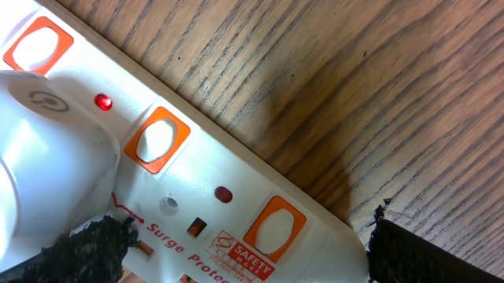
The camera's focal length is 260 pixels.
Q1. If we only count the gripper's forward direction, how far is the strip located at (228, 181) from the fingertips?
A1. 0.8 cm more.

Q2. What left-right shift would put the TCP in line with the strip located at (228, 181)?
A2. My estimate is 0.8 cm left.

